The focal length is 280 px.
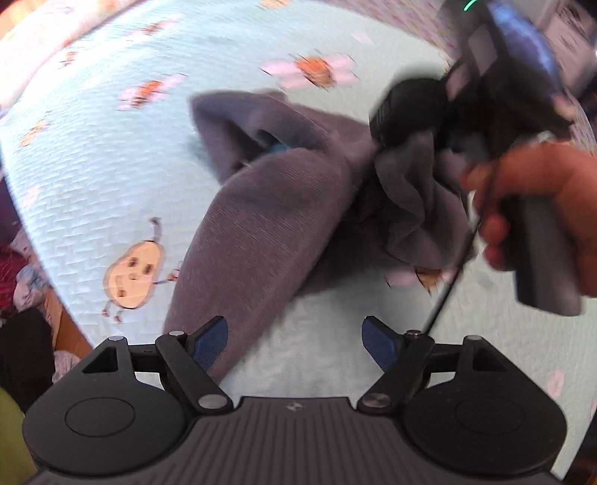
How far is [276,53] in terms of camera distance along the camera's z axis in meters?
0.484

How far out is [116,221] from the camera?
33.0cm

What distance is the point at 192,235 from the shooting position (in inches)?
12.72

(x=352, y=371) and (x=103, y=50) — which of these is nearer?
(x=352, y=371)

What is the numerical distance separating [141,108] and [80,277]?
1.089ft

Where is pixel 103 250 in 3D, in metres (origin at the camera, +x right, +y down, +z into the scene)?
(-0.256, -0.005, 0.313)

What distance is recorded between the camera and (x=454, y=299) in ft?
0.997

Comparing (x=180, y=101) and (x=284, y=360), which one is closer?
(x=284, y=360)

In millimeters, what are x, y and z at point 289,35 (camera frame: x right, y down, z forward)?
(-10, -526, 519)

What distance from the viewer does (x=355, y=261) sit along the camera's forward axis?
0.312m

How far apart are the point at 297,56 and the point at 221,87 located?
0.180 meters

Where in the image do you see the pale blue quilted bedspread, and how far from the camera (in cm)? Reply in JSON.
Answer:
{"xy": [93, 168], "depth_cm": 36.8}

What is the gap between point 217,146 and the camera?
31.2 centimetres

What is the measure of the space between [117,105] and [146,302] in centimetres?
43.2

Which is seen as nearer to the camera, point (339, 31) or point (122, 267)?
point (122, 267)

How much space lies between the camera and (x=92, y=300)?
0.288 metres

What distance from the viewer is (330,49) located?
1.630 feet

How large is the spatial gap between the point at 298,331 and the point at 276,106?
23.3 cm
